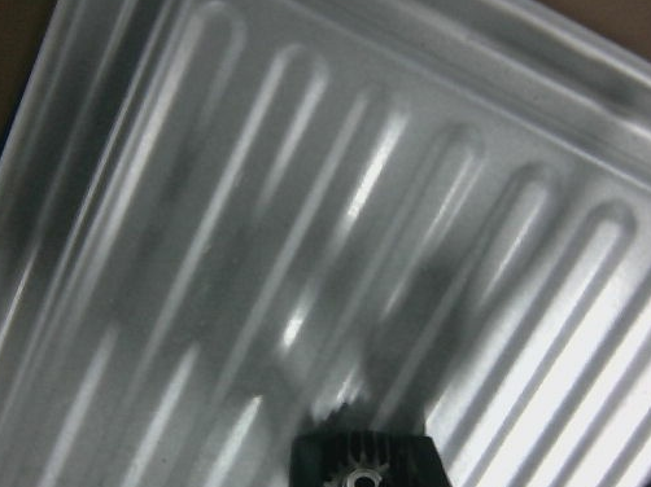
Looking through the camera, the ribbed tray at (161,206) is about 15 cm away.
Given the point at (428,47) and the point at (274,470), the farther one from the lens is the point at (274,470).
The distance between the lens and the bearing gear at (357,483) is 15 cm.
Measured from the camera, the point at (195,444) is 16 cm away.
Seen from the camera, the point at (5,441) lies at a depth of 16 cm.
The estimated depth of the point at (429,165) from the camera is 14 cm.
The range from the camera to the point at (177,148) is 14 cm.
